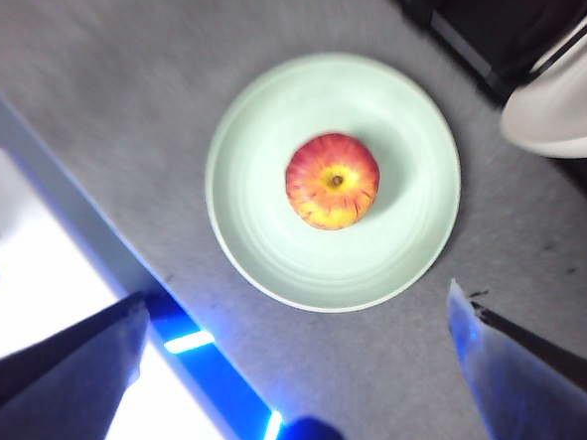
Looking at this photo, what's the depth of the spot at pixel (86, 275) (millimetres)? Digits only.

401

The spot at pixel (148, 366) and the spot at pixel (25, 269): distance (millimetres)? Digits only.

142

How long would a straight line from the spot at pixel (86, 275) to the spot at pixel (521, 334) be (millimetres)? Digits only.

380

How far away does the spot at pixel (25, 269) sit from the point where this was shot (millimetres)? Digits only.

407

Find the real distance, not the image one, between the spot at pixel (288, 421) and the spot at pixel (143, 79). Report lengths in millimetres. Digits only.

320

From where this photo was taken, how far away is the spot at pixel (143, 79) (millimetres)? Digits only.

401

